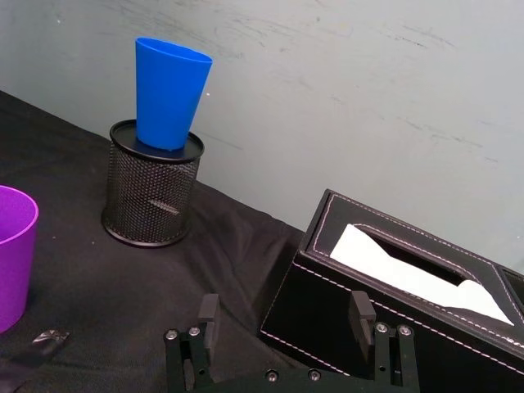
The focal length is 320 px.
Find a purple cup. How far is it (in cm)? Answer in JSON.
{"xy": [12, 255], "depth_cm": 17.2}
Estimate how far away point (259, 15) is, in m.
0.617
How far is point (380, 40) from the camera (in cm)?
57.4
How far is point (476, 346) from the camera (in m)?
0.199
